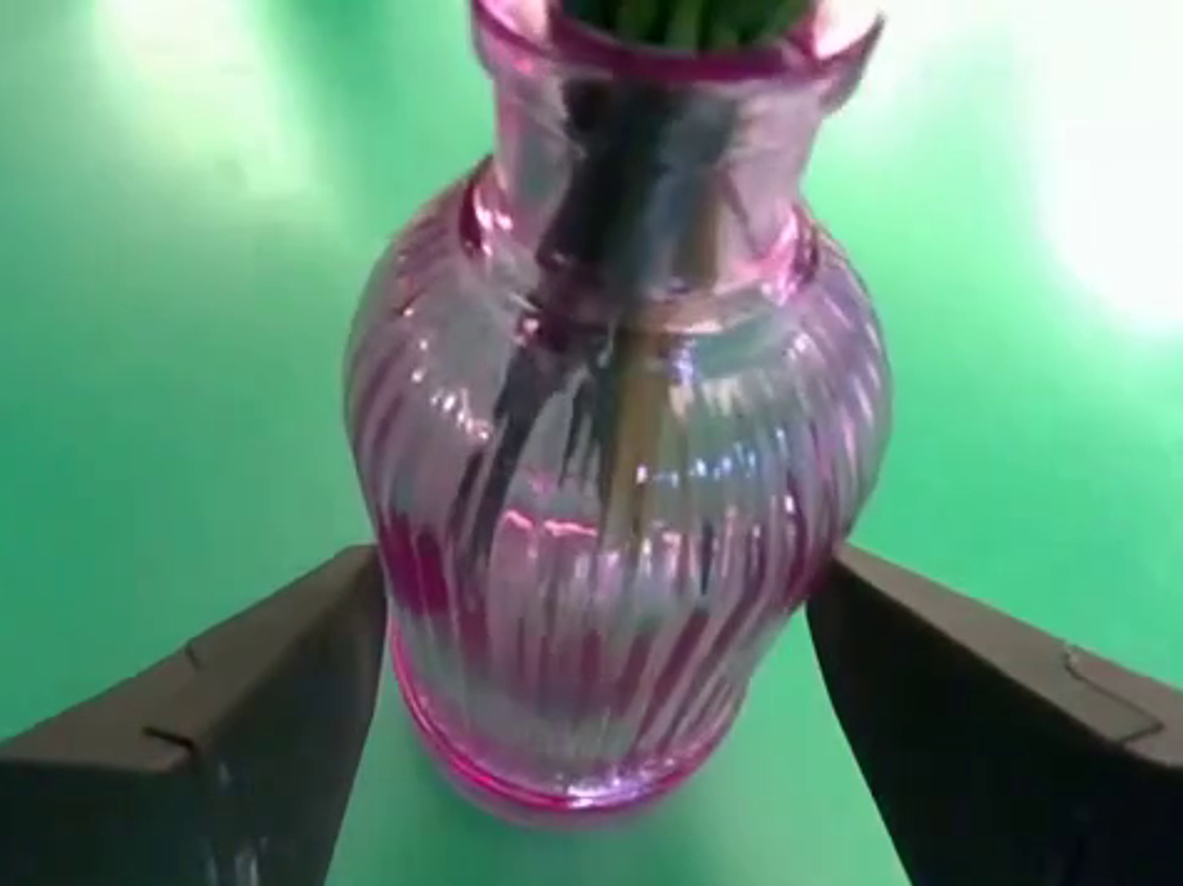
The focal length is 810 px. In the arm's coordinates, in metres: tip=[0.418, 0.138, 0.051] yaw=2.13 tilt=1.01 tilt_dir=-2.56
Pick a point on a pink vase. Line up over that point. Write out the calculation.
Pink vase: pixel (613, 498)
Where the gripper would land: (608, 579)
Error right in the image ≈ -0.001 m
Error up in the image ≈ -0.008 m (measured parallel to the ground, though from here the point appears above the landing spot)
Image right, in the arm's axes = (cos(yaw), sin(yaw)) = (cos(2.13), sin(2.13)) = (-0.531, 0.848)
Image up, in the arm's axes = (-sin(yaw), cos(yaw)) = (-0.848, -0.531)
Move = error right · image right + error up · image up = -0.001 · (-0.531, 0.848) + (-0.008) · (-0.848, -0.531) = (0.007, 0.003) m
Goal = tip + move = (0.418, 0.138) + (0.007, 0.003) = (0.425, 0.141) m
Length of the move = √(0.007² + 0.003²) = 0.008 m
Lined up before moving (within 0.02 m)? 0.008 < 0.02, so yes
